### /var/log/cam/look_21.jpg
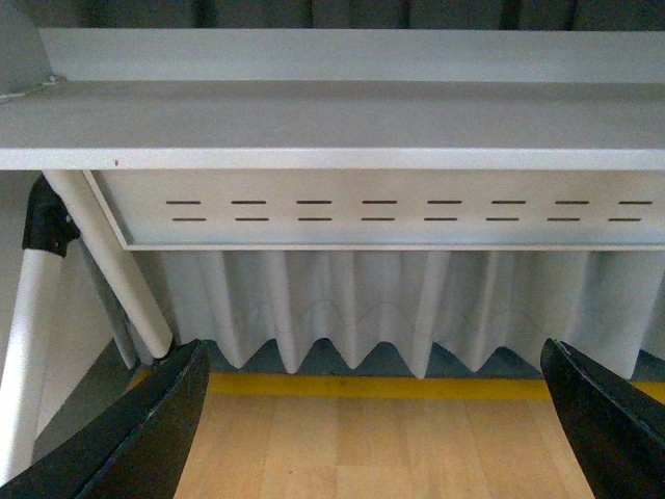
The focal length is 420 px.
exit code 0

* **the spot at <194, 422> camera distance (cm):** 9.1
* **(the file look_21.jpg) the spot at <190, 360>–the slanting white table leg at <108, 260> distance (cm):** 56.4
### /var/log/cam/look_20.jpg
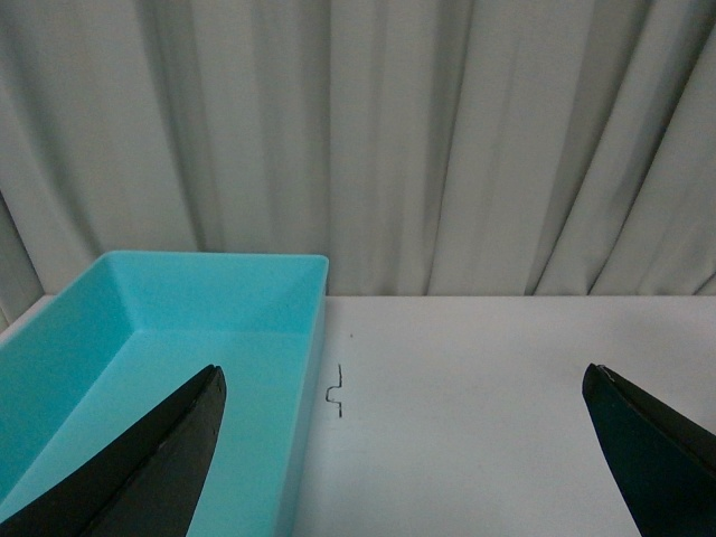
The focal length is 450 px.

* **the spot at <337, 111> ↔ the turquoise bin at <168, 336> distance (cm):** 31.3
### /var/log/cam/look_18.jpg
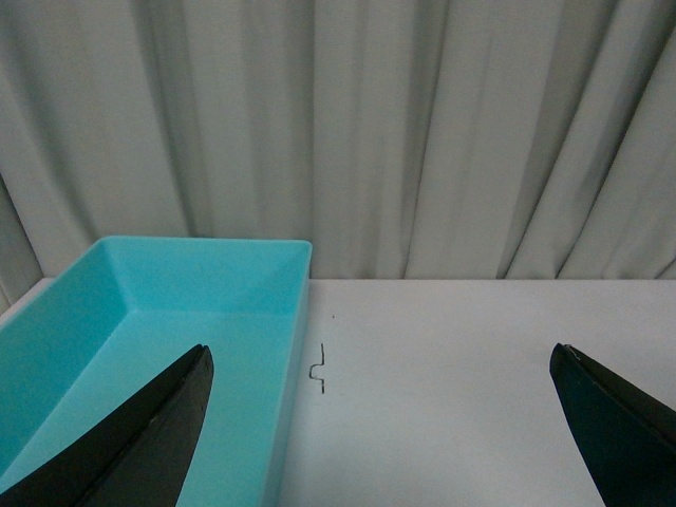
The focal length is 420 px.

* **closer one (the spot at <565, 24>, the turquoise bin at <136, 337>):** spot at <565, 24>
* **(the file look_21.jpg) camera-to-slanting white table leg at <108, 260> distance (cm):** 57.6
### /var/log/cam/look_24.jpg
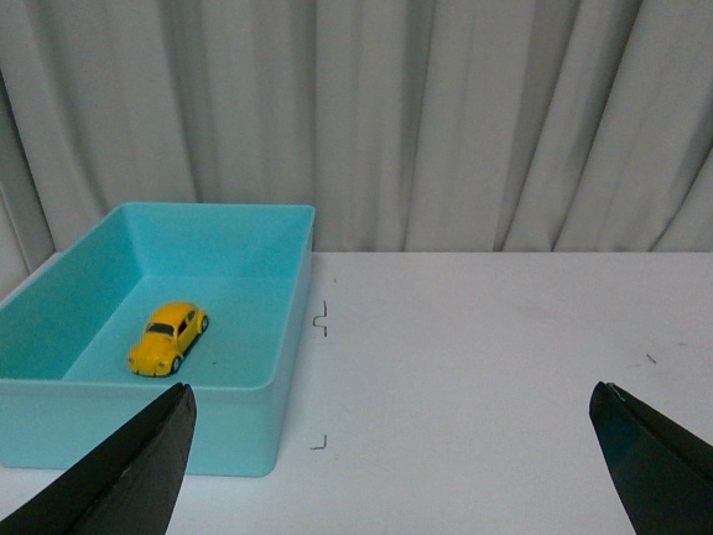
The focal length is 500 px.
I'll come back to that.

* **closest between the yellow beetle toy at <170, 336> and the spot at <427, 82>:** yellow beetle toy at <170, 336>
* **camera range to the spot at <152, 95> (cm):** 53.2
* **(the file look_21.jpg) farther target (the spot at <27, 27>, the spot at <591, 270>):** spot at <591, 270>
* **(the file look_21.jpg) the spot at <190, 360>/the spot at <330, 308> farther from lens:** spot at <330, 308>
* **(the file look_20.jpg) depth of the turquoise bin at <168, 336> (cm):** 51.1
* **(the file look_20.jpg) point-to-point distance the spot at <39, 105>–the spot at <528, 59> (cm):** 49.1
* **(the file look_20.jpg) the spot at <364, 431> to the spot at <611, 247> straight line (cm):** 39.4
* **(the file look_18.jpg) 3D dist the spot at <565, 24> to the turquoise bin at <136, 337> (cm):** 56.5
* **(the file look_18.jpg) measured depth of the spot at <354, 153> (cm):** 47.7
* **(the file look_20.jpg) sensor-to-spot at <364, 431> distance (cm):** 40.5
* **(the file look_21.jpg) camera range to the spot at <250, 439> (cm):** 70.3
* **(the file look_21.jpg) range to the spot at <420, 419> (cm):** 72.6
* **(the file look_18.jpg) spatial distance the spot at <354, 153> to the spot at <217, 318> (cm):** 25.4
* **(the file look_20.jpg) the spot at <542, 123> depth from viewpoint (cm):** 45.3
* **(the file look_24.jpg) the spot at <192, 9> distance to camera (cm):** 50.6
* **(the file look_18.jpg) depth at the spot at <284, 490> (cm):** 33.5
